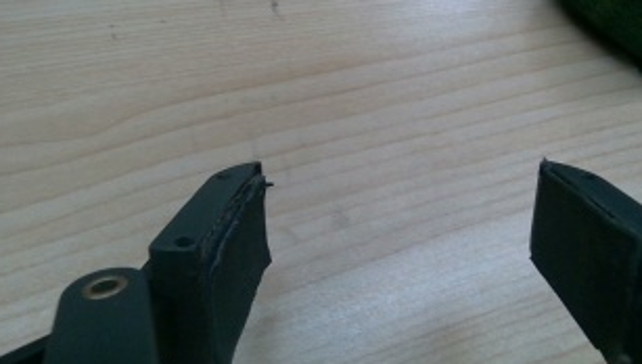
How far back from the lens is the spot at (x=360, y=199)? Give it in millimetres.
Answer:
150
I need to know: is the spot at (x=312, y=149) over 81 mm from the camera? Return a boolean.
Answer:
True
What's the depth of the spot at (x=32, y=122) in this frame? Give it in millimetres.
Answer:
160
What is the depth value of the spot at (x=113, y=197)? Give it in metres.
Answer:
0.148
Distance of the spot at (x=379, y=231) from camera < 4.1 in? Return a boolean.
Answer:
False
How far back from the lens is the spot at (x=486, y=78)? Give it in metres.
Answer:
0.177
